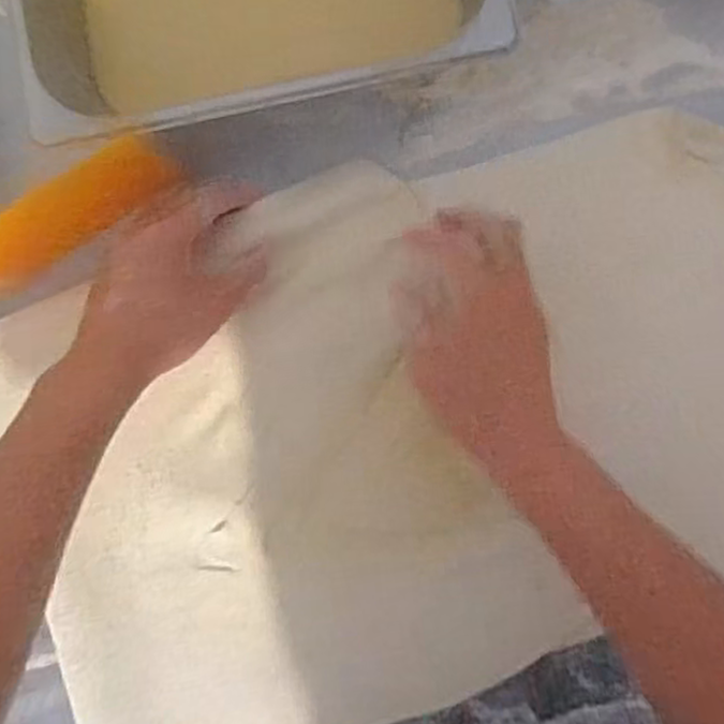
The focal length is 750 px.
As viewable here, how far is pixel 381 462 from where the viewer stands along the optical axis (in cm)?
56.6

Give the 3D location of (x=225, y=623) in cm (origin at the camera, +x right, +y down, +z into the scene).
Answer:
(-9.3, 17.3, 58.4)

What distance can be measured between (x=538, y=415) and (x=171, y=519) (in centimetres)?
26.9

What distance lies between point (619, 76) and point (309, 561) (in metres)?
0.419

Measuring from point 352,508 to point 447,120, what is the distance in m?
0.291

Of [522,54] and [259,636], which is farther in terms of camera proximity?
[259,636]

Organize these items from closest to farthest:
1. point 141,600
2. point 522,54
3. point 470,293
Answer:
point 470,293 < point 522,54 < point 141,600

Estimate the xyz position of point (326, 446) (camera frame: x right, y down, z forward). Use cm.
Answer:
(-2.3, 5.3, 56.2)

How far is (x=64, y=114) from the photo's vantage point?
0.484m

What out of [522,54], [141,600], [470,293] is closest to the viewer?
[470,293]

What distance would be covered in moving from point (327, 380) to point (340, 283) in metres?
0.069

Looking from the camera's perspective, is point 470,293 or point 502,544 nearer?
point 470,293

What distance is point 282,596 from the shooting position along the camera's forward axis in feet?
1.899

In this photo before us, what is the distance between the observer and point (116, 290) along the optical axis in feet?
1.532

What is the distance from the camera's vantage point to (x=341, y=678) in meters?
0.595

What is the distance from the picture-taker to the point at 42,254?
0.530m

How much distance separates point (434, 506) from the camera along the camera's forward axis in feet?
1.871

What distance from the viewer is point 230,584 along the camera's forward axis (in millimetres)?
578

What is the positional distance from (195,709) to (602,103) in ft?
1.714

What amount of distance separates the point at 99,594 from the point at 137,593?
0.026 m

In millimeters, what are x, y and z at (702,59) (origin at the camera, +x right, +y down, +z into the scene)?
(259, -229, 527)

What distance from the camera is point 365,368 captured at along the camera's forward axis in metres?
0.553
